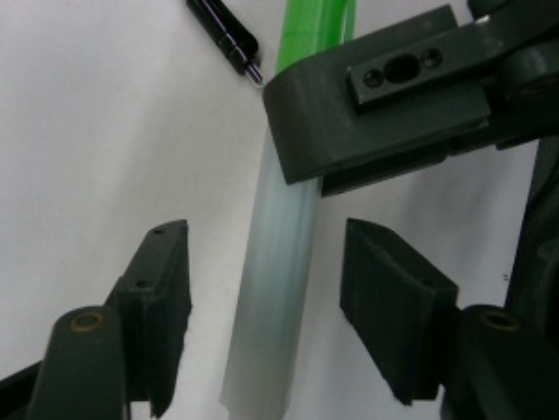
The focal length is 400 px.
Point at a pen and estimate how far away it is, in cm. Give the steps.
Position in the image: (234, 41)
Edge pixels: (219, 46), (243, 28)
Size in the image = √((243 − 219)² + (46 − 28)²) = 30 px
Physical size ≈ 1.3 cm
Depth = focal length × physical size / size in the image = 400 × 1.3 / 30 = 17.3 cm
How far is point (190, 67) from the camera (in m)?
0.189
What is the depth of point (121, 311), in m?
0.072
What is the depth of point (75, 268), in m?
0.177
